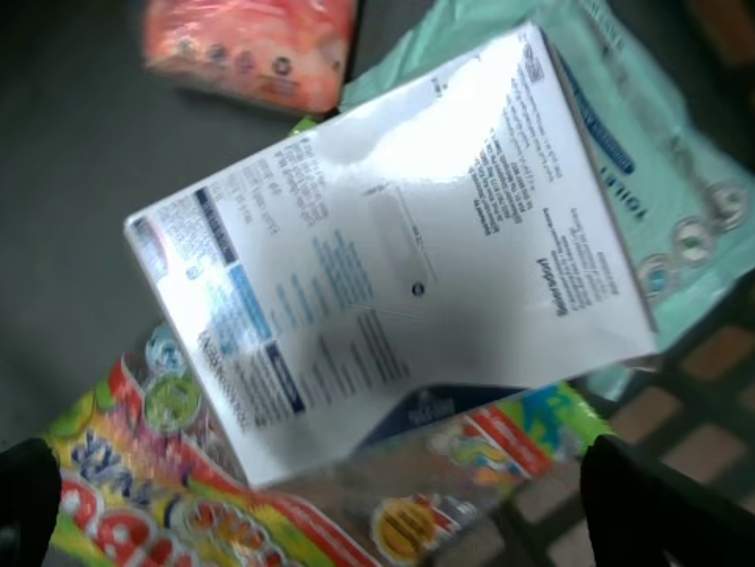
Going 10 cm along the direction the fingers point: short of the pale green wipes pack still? Nope.
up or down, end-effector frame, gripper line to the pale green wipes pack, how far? Up 2 cm.
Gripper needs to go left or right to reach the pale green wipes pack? Right.
